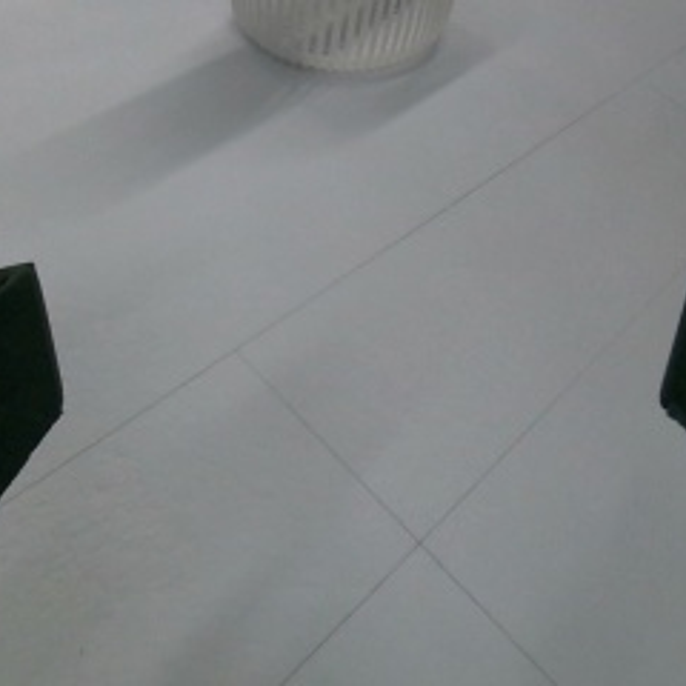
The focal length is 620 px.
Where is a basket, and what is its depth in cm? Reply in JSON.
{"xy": [341, 30], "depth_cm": 30.3}
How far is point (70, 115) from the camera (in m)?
0.285
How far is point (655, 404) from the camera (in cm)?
24.0
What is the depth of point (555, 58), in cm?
36.5
